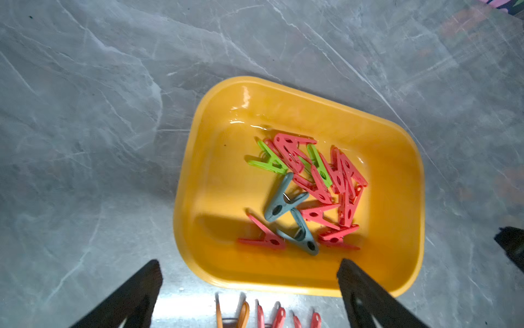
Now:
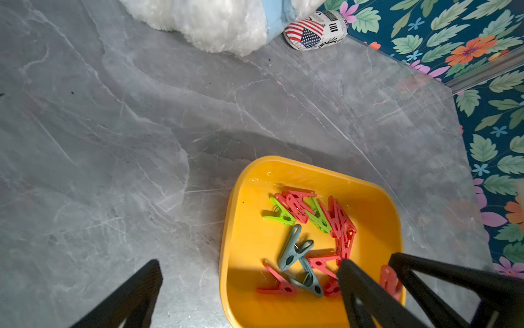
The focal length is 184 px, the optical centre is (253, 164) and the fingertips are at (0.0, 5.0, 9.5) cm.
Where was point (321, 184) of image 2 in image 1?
[322, 127]
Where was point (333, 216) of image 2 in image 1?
[335, 168]
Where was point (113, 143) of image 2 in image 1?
[77, 73]
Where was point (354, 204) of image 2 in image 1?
[366, 155]
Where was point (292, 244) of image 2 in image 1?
[281, 193]
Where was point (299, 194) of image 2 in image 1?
[294, 139]
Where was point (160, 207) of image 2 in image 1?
[129, 144]
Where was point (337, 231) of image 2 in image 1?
[340, 186]
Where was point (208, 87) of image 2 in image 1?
[186, 13]
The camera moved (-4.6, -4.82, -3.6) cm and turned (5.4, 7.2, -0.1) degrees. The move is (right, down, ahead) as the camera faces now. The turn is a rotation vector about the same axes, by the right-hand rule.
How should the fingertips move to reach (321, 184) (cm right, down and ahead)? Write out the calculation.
Same point in image 1: (322, 127)
Lens distortion: small
Corrected for the turn = (322, 127) rotated by (-5.4, -7.2, 0.1) degrees = (296, 146)
Disparity in y = 146 - 184 = -38 px
Pixels from centre = 146 - 164 = -18 px
Depth = (focal length · move down - pixels from centre · move ahead) / disparity = (184 · (-4.82) - (-18) · (-3.6)) / (-38) = (-886.88 - 64.8) / (-38) = -951.68 / (-38) = 25.0 cm
Right of the camera ≈ 9.2 cm
Down from the camera ≈ 2.5 cm
From the fingertips = (right, down, depth) - fingertips = (9.2, 2.5, 25.0) - (0.0, 5.0, 9.5) = (9.2, -2.5, 15.5) cm
Between the fingers? no
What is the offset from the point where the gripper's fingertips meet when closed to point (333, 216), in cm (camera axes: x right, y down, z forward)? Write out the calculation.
Same point in image 1: (335, 168)
Lens distortion: small, but non-square pixels can throw off triangulation
Depth by eye ≈ 28.5 cm
Right of the camera ≈ 12.4 cm
Down from the camera ≈ 7.4 cm
From the fingertips = (right, down, depth) - fingertips = (12.4, 7.4, 28.5) - (0.0, 5.0, 9.5) = (12.4, 2.4, 19.0) cm
Between the fingers? no
